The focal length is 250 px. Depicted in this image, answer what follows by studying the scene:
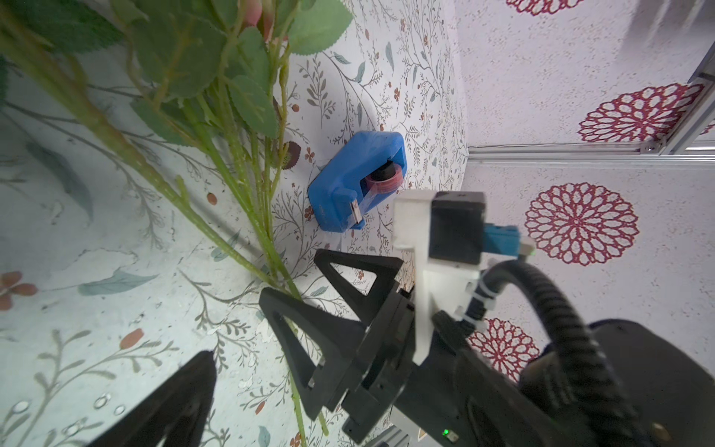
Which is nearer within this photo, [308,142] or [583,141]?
[308,142]

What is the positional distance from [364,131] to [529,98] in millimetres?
530

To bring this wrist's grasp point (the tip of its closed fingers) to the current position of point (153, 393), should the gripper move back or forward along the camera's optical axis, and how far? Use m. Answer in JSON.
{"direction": "back", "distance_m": 0.033}

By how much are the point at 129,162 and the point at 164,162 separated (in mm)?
15

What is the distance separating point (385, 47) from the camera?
296mm

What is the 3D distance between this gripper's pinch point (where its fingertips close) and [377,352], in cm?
5.9

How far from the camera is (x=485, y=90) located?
585 mm

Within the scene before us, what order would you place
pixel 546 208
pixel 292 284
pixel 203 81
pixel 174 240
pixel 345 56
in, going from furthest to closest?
pixel 546 208 > pixel 345 56 > pixel 292 284 > pixel 174 240 > pixel 203 81

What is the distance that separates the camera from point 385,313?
0.537 ft

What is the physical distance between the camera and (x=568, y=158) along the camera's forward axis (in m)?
0.649

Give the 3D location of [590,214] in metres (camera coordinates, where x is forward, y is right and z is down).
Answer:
(0.608, 0.612, -0.016)

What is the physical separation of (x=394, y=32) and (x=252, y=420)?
410 millimetres

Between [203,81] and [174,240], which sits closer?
[203,81]

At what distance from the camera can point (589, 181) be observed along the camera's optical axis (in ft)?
2.059

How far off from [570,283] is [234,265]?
0.754m

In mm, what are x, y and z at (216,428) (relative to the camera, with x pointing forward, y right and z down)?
(84, -41, 65)

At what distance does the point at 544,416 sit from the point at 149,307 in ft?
0.575

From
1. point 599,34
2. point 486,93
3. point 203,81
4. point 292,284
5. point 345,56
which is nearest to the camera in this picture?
point 203,81

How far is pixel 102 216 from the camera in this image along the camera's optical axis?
0.119 meters

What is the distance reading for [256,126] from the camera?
137 mm

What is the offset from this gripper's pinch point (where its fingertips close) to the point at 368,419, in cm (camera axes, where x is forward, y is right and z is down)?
(4.2, 1.6, 5.2)

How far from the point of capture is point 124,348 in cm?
13.2

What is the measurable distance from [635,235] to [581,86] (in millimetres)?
334

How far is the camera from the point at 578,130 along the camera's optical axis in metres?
0.597

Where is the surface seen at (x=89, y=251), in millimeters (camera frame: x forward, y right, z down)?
(117, -117, 13)

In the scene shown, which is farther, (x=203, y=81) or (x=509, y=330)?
(x=509, y=330)

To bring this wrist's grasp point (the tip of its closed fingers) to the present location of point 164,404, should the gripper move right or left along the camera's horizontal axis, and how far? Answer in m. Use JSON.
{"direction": "left", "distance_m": 0.043}
